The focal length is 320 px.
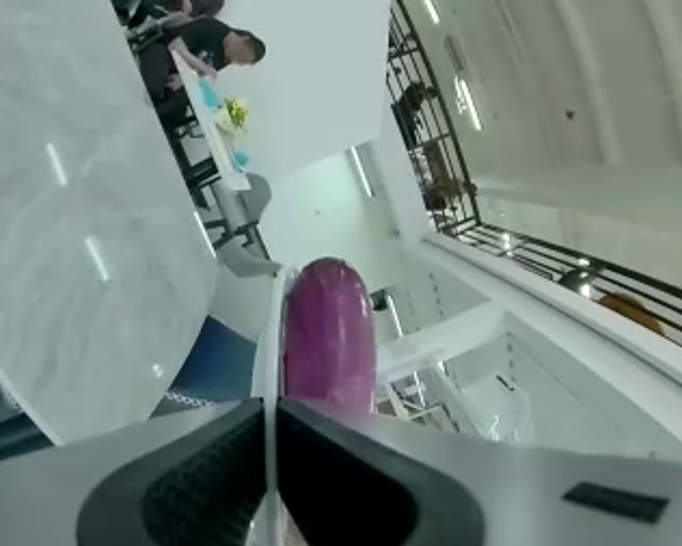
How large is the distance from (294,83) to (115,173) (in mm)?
3109

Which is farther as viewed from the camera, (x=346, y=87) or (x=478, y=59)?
(x=478, y=59)

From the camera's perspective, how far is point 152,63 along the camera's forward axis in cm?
147.1

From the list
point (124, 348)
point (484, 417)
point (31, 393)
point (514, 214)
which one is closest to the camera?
point (31, 393)

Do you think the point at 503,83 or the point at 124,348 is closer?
the point at 124,348

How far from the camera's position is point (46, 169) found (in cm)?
25.8

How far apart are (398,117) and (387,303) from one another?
3.652 metres

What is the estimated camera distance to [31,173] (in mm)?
234

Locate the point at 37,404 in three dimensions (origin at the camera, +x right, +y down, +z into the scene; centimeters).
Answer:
(-23.1, 11.4, 18.1)

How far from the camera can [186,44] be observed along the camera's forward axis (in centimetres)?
158.9

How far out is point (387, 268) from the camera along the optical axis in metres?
6.448

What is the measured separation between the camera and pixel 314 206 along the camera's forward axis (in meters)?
5.748

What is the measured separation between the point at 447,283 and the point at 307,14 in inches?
145.78

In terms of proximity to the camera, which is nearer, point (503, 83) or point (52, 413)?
point (52, 413)

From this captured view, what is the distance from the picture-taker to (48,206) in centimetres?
25.3

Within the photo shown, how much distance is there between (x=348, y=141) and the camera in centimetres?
332.9

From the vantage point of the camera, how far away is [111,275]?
340 mm

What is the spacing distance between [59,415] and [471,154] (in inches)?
355.75

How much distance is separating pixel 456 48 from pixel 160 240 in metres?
8.259

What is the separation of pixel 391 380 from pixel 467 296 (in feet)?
5.212

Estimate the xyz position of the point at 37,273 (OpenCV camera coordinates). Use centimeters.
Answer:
(-27.7, 0.6, 22.1)

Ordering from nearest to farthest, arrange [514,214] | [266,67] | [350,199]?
[266,67], [350,199], [514,214]

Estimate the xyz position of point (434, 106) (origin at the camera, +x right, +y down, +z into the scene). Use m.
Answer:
(1.602, -2.626, 4.939)
